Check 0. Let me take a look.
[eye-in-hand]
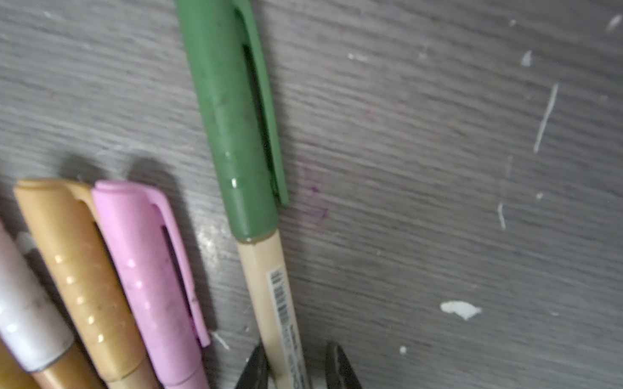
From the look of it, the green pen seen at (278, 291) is 7.7 cm from the camera.
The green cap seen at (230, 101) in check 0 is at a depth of 6.5 cm.
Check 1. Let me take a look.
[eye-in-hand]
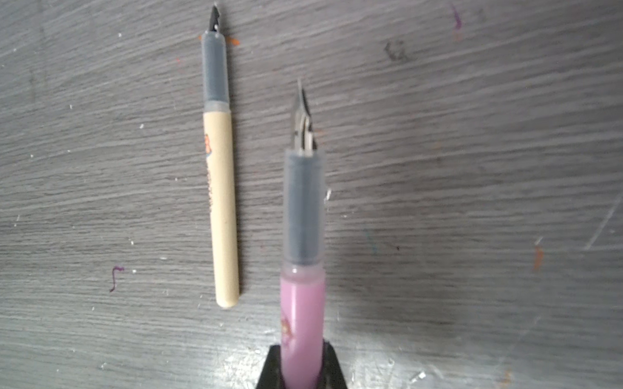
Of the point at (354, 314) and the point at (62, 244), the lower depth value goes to the point at (354, 314).
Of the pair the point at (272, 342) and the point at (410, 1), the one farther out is the point at (272, 342).
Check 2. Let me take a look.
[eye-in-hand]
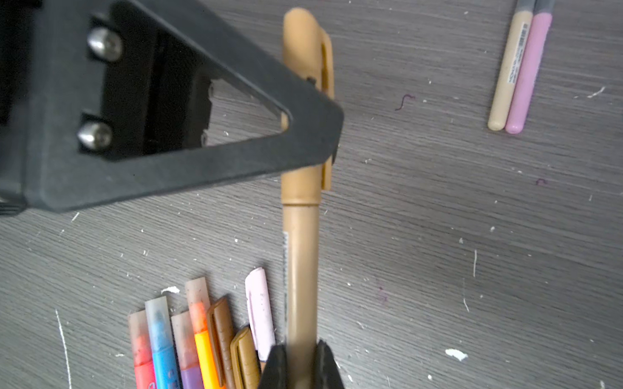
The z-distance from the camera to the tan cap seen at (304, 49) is 8.7 cm.
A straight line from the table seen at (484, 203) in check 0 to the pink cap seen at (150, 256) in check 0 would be 9.5 cm long.
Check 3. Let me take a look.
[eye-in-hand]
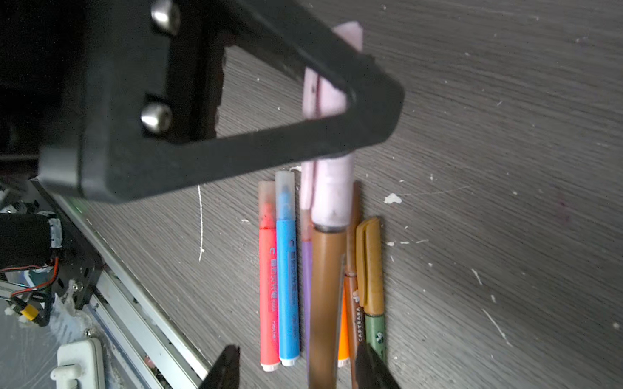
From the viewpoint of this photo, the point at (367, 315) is 18.6 cm away.
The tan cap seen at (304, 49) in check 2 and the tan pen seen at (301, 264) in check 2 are 6.1 cm apart.
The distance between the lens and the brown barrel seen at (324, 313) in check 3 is 9.5 cm.
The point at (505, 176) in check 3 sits 17.3 cm from the camera.
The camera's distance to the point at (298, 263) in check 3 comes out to 21.5 cm.
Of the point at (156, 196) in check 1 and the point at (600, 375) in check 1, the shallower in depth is the point at (600, 375) in check 1.
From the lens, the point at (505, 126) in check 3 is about 17.5 cm away.
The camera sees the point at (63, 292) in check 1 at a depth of 16.6 cm.
